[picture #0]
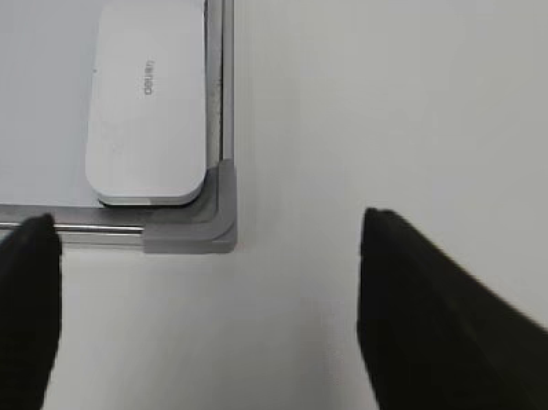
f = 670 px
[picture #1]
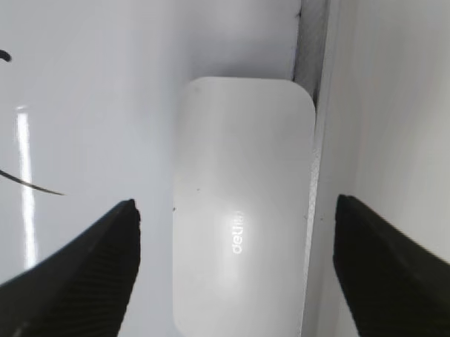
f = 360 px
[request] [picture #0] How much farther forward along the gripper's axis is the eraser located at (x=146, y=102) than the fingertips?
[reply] approx. 10.1 in
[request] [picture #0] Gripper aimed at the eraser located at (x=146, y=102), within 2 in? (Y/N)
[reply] N
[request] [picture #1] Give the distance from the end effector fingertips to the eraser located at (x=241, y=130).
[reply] approx. 2.4 in
